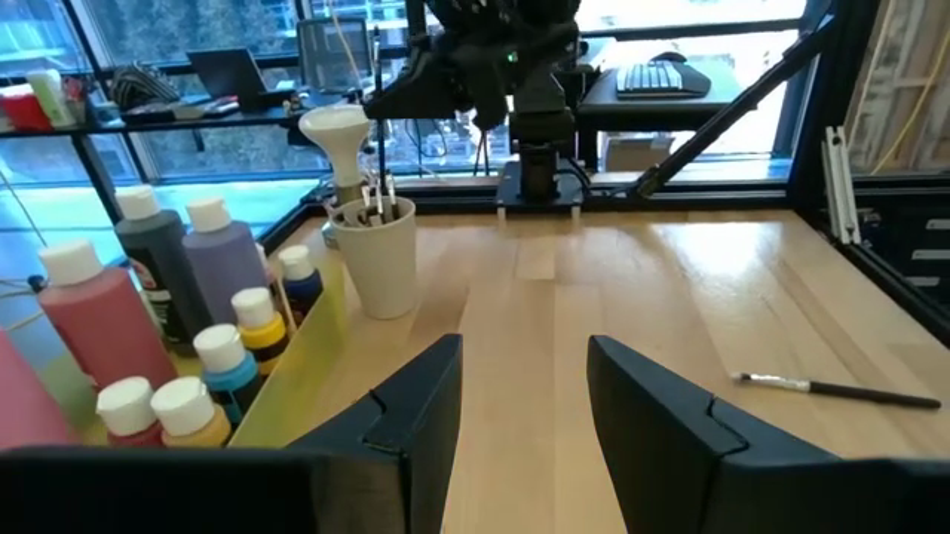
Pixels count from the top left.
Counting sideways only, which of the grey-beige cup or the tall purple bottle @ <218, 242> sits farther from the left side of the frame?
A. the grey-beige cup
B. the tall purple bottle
A
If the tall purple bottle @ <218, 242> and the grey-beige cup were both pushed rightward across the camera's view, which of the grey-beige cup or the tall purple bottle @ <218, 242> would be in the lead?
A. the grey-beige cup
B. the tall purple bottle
A
